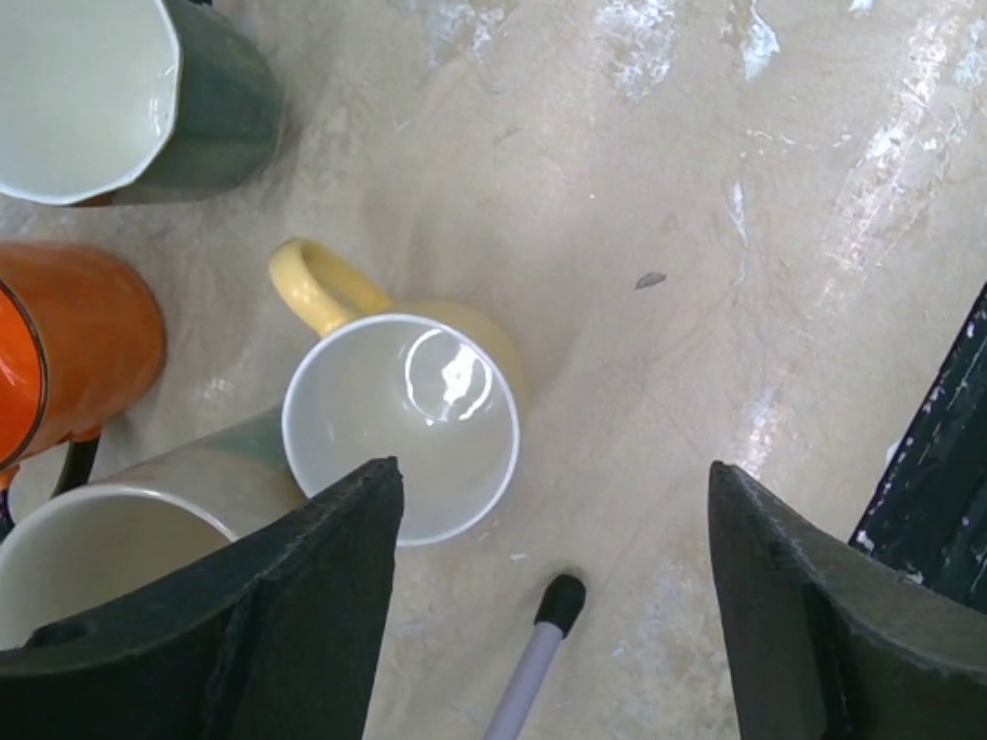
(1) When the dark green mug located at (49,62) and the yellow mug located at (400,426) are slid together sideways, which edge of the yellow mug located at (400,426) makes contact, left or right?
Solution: Left
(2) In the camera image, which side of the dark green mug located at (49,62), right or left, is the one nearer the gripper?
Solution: Right
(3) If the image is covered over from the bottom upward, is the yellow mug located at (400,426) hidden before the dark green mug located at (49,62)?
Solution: Yes
